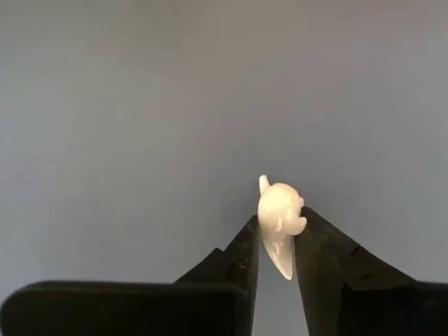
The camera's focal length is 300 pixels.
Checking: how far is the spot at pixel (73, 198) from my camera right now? ~11.3 centimeters
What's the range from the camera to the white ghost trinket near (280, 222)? ~9.8 centimeters
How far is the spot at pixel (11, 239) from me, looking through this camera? ~11.4 centimeters
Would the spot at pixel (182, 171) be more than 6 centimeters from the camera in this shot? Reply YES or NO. YES
